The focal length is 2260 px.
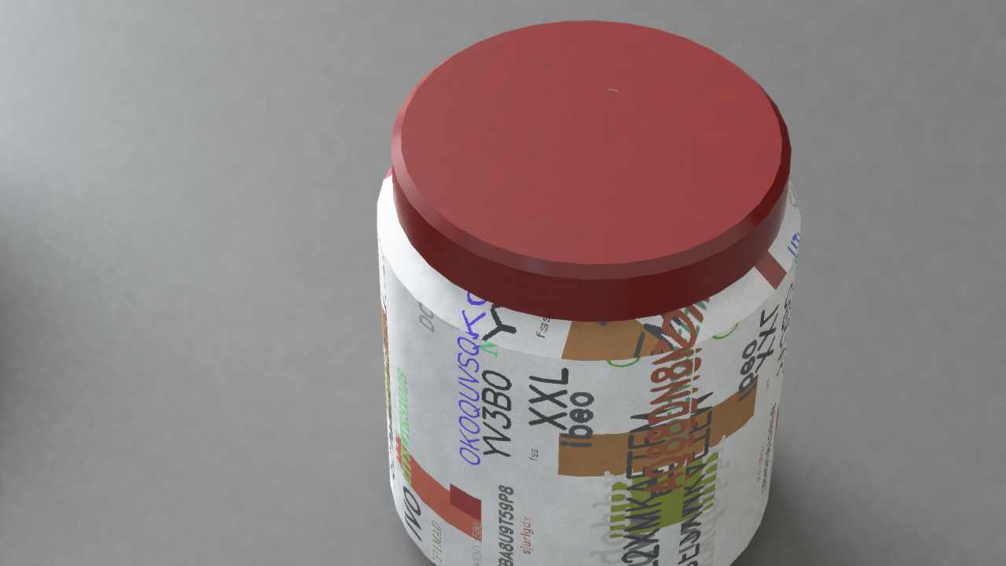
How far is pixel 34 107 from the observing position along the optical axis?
0.618 m

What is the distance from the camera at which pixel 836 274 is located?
56.9 cm

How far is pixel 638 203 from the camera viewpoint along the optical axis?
0.432 m

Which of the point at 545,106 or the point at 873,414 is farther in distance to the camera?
the point at 873,414

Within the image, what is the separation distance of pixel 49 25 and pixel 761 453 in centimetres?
27.2

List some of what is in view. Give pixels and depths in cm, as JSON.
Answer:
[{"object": "jar", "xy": [585, 300], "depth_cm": 42.3}]

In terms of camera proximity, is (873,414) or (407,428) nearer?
(407,428)

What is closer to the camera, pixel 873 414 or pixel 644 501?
pixel 644 501

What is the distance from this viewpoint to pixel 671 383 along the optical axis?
0.437 metres

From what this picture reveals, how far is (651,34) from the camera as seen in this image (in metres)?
0.470

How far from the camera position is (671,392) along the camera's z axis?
43.9 cm

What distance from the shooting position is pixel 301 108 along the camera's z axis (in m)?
0.618

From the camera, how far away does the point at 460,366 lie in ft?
1.451

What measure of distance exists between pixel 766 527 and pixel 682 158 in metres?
0.107

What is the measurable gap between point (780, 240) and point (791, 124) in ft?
0.554

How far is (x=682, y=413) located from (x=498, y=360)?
39 millimetres

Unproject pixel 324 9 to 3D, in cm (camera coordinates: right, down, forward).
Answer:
(-5.1, -7.9, 65.1)

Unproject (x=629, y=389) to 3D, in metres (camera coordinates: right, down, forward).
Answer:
(0.024, 0.021, 0.435)
